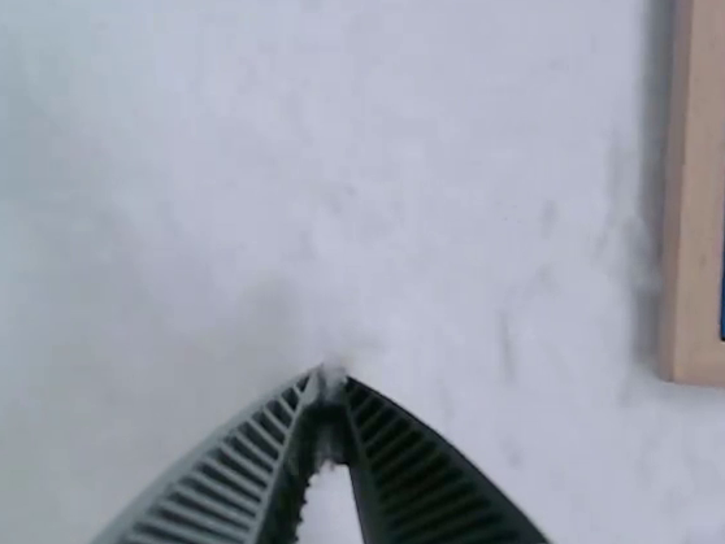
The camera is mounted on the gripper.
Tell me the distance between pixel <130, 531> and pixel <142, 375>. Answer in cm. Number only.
7.1

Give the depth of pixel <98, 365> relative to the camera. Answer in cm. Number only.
15.0

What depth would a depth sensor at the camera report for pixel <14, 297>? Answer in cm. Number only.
15.5

